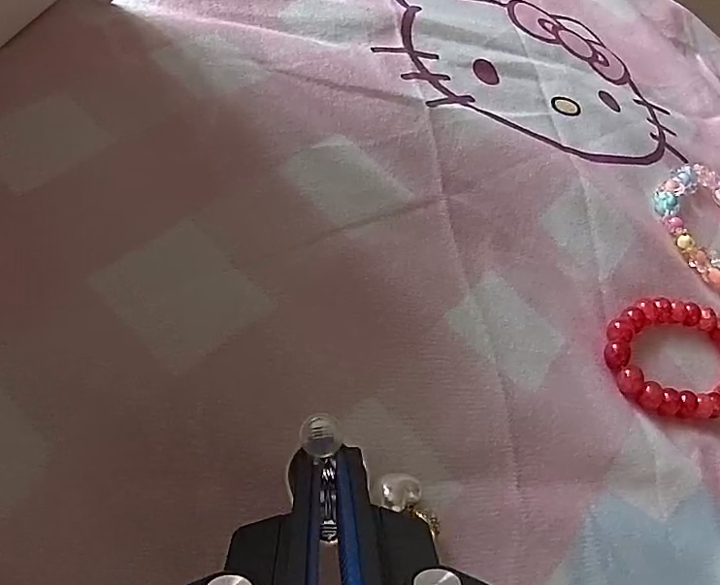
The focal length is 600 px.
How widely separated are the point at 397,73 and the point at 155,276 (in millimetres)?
140

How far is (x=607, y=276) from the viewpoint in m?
0.214

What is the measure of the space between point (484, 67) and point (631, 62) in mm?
131

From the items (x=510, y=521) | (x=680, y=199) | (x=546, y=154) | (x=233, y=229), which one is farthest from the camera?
(x=680, y=199)

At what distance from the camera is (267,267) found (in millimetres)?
163

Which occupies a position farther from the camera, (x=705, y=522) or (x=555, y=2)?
(x=555, y=2)

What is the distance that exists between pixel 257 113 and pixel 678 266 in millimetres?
183

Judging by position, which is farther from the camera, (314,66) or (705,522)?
(314,66)

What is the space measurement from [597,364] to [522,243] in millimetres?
50

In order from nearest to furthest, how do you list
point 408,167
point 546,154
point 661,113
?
point 408,167
point 546,154
point 661,113

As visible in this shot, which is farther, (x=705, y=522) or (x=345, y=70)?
(x=345, y=70)

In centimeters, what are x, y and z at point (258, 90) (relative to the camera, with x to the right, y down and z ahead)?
(-3.5, -7.3, 20.4)

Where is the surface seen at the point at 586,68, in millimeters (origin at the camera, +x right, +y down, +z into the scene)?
(124, -121, 291)

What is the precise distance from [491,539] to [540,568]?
1.7 cm

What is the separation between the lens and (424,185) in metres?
0.204

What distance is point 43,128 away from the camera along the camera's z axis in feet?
0.537

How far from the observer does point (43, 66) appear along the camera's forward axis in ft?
0.589

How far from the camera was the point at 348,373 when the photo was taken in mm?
154

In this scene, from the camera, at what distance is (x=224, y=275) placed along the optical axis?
0.515 ft

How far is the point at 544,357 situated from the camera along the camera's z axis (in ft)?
0.599

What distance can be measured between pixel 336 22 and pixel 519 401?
175mm

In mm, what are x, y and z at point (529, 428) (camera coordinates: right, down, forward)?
(50, 39, 165)

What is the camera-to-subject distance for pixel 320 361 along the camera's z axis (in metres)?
0.153
